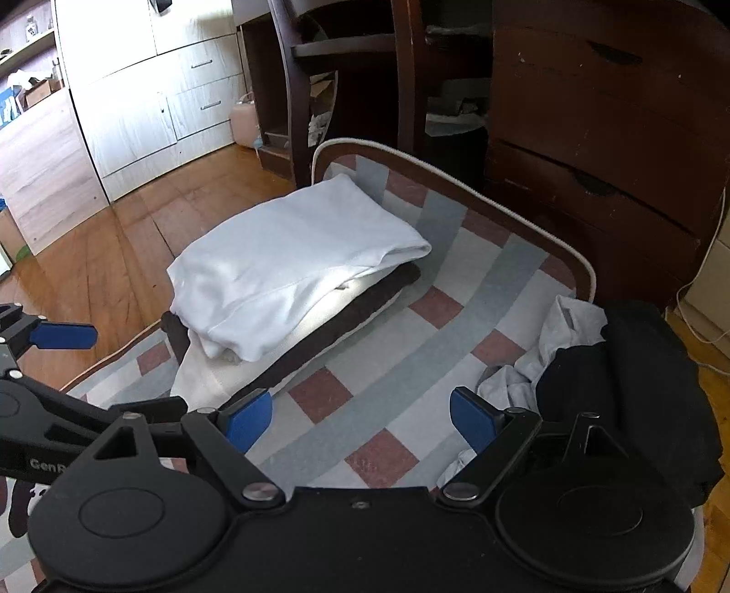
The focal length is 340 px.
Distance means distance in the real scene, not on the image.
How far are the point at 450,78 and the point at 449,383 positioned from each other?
46.7 cm

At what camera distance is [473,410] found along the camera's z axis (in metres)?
0.115

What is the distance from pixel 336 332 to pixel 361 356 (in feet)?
0.200

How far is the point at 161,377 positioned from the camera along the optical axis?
1.682 ft

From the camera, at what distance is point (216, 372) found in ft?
1.184

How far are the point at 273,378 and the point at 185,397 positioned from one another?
115 mm

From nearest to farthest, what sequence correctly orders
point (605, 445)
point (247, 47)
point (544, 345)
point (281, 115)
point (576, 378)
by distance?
point (605, 445) → point (576, 378) → point (544, 345) → point (247, 47) → point (281, 115)

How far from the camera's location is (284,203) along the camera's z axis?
0.507m

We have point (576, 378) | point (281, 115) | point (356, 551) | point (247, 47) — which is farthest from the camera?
point (281, 115)

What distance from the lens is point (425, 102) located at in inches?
16.86

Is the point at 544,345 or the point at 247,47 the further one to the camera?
the point at 247,47

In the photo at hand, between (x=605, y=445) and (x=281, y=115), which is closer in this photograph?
(x=605, y=445)

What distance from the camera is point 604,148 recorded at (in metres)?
0.319

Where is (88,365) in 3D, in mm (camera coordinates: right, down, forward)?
(-594, 106, 542)

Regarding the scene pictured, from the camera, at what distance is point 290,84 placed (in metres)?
0.587

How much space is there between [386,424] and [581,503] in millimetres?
391

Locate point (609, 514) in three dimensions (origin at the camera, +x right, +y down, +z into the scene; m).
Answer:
(0.046, 0.038, 0.044)

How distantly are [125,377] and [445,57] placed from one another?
768 millimetres

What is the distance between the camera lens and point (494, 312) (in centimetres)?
53.5

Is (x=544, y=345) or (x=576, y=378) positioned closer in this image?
(x=576, y=378)

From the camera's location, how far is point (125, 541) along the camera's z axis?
0.037 m

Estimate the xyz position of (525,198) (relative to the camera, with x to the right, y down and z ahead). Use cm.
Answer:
(24.3, -18.0, 46.5)

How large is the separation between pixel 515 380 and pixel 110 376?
2.264 ft
